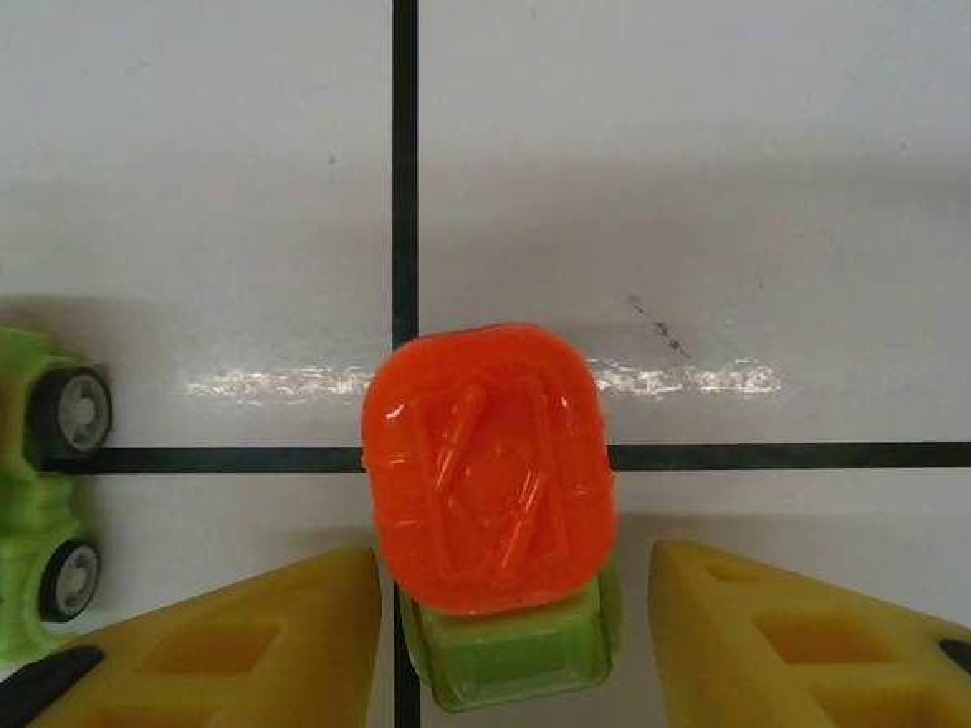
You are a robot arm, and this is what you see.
Operator: How does the arm need to move the fingertips, in the gripper frame, to reach the tiles near 715,133 in m?
Robot: Right: 0.031m, up: 0.056m and forward: 0.037m.
Operator: For alignment with the orange-topped car near 487,464, how much vertical motion in the tool frame does the gripper need in m?
Robot: Up: 0.032m.
Operator: Quick one: lateral offset from the jaws to the orange-topped car near 487,464 in m?
Robot: Left: 0.003m.
